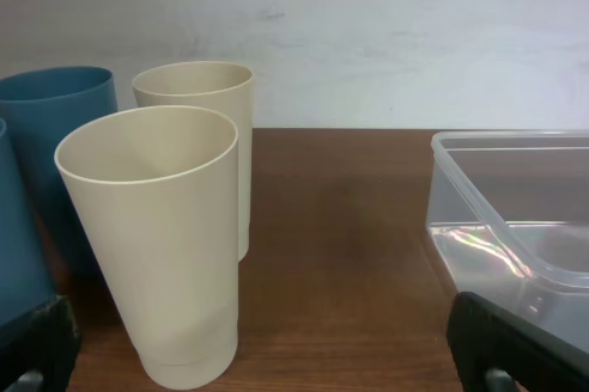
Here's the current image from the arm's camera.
The side-to-side move that centers the gripper on the container seen at [538, 225] is twenty-eight centimetres to the right.
The along-axis distance from the fingertips to the container seen at [538, 225] works out to twenty-six centimetres.
